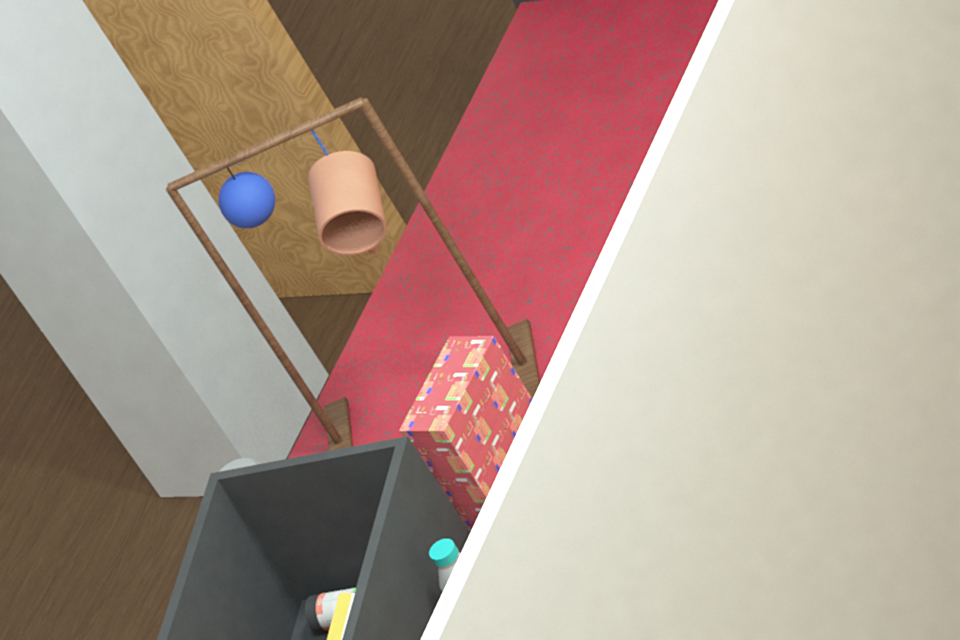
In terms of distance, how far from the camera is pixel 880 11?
15.185 ft

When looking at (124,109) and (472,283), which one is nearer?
(472,283)

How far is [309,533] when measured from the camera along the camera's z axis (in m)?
4.418

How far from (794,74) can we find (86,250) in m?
1.448

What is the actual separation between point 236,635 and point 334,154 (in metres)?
0.568

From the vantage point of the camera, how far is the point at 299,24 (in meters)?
6.757

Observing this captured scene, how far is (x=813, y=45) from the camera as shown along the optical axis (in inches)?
176.38

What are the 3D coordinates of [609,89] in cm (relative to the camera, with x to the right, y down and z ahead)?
(17.0, -30.3, 497.9)

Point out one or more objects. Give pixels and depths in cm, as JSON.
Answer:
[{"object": "ball", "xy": [246, 200], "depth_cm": 440.7}]

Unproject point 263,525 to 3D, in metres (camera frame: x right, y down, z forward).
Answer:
(-0.253, 0.240, 4.423)

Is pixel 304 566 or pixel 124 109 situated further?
pixel 124 109

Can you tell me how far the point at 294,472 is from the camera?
14.256 ft

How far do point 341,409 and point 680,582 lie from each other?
70.1 centimetres

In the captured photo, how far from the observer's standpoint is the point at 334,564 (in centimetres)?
444.9

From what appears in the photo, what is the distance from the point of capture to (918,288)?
15.365ft

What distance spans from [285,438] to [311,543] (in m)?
1.451

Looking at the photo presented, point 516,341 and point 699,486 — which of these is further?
point 516,341

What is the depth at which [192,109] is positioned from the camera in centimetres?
589.9
